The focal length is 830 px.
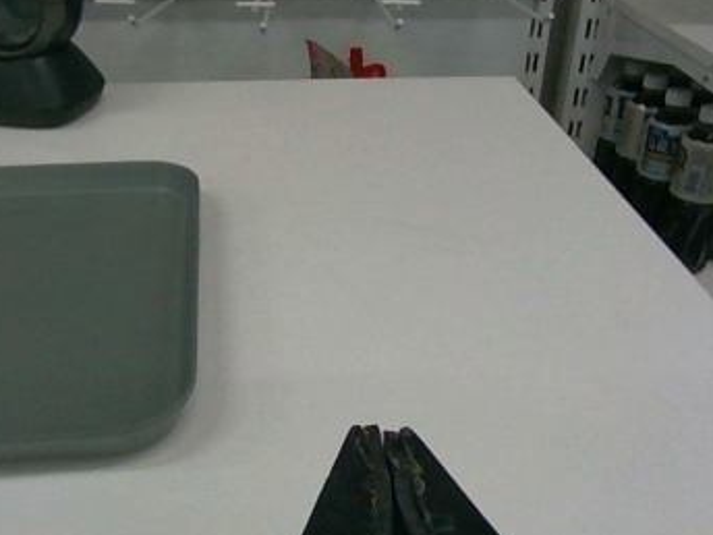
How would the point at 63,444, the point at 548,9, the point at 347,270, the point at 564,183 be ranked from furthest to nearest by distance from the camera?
the point at 548,9 > the point at 564,183 > the point at 347,270 > the point at 63,444

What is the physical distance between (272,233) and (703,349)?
9.19 inches

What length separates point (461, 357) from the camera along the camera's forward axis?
1.262ft

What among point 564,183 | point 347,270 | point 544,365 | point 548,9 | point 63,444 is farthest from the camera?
point 548,9

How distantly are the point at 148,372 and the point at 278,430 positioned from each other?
0.068 m

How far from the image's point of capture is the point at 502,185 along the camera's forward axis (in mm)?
553

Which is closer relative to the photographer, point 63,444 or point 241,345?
point 63,444

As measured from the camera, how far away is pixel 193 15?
43.22 inches

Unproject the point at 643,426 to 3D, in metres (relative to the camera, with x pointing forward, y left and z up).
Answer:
(0.349, -0.117, -0.065)

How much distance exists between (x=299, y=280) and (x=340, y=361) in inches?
2.86

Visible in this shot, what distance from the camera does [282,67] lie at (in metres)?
1.149

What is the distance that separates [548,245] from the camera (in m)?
0.482

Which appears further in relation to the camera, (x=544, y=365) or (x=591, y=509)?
(x=544, y=365)

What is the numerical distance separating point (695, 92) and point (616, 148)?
14.3 cm

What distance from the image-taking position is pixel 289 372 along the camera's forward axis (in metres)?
0.368

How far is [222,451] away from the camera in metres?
0.322

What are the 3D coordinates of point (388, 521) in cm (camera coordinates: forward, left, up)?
(8.2, -0.3, -2.5)

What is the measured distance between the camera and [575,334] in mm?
404

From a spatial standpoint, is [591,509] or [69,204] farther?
[69,204]

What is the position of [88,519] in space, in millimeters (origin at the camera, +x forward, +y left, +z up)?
(290, 96, -90)

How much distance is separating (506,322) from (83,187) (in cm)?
27.1

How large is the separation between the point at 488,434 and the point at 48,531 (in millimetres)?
172

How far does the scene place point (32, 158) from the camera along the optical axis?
0.567 meters
